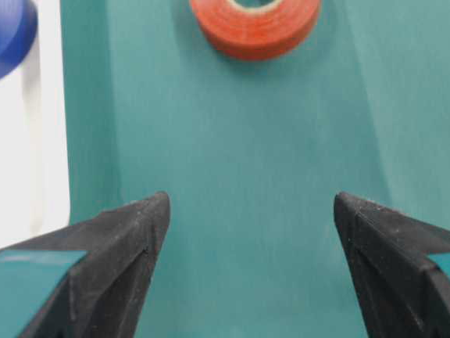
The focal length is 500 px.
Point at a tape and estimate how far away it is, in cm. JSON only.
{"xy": [256, 27], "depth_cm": 26.7}
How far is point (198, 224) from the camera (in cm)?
26.4
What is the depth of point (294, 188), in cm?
26.3
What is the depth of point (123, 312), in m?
0.130
